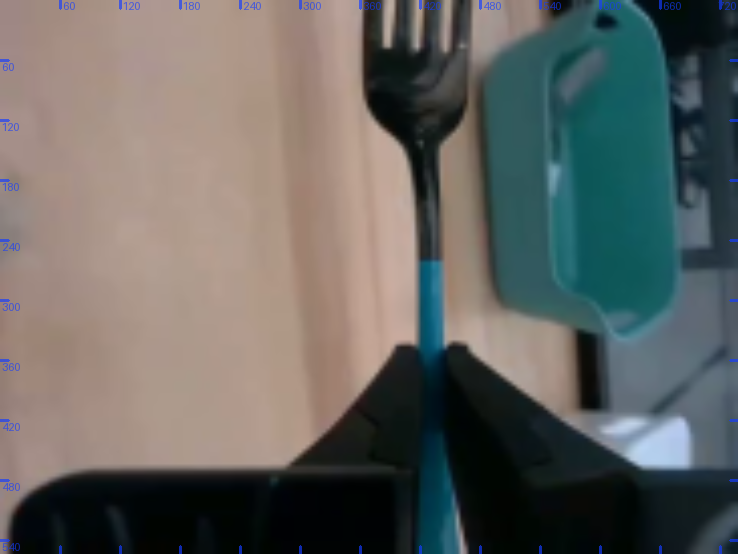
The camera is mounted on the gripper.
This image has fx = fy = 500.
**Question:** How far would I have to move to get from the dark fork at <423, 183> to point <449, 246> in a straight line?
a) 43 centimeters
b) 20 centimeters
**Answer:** b) 20 centimeters

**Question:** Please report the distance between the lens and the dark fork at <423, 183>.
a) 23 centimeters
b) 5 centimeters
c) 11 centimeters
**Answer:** c) 11 centimeters

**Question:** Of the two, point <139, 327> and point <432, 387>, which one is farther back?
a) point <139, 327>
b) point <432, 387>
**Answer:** a) point <139, 327>

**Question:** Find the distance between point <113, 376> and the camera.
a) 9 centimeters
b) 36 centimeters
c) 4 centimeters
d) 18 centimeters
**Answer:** d) 18 centimeters

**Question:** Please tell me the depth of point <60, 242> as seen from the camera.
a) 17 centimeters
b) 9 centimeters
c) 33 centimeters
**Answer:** a) 17 centimeters

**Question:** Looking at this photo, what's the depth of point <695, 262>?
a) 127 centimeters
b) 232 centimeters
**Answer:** b) 232 centimeters

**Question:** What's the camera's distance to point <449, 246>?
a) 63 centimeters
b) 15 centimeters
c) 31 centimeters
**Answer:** c) 31 centimeters

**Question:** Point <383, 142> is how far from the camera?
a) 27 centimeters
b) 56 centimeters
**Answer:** a) 27 centimeters

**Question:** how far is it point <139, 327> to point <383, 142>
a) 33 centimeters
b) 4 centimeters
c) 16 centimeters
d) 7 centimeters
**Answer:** c) 16 centimeters

